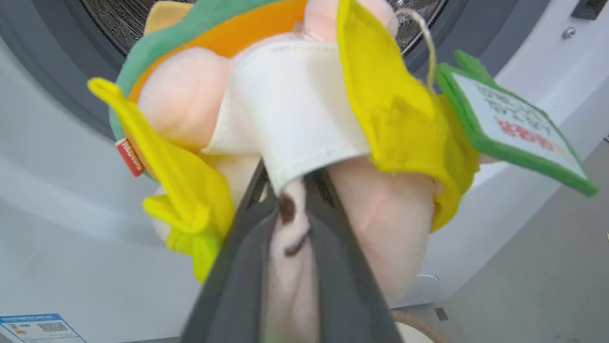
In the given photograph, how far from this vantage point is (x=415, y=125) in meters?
0.09

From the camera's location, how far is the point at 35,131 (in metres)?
0.20

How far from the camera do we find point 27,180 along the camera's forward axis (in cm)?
22.2

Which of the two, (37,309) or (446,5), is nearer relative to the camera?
(446,5)

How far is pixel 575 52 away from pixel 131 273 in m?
0.43

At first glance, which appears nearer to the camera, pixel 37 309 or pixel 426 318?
pixel 37 309

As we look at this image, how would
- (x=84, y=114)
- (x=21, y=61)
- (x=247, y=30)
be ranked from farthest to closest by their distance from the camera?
(x=84, y=114) → (x=21, y=61) → (x=247, y=30)

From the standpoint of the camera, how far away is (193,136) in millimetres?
103

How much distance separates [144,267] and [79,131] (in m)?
0.15

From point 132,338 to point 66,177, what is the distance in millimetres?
285

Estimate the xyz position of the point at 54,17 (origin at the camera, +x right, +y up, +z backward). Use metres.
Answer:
(-0.148, 0.090, -0.170)

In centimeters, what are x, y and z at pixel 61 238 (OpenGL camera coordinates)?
(-19.7, -5.4, -25.2)

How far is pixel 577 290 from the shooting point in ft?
2.03

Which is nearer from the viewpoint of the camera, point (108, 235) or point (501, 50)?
point (501, 50)

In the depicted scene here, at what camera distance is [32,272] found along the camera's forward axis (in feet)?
0.91

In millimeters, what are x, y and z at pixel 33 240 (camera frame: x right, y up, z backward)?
(-218, -56, -248)

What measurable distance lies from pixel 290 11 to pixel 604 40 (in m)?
0.26

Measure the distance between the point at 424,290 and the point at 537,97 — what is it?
32.1 centimetres

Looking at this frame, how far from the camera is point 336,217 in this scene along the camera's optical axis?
0.08 m

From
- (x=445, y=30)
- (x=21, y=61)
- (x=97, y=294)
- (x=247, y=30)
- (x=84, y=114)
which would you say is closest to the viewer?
(x=247, y=30)

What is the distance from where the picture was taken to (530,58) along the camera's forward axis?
0.771 feet

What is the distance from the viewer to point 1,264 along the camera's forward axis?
26.2cm

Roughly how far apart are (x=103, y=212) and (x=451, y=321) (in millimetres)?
542
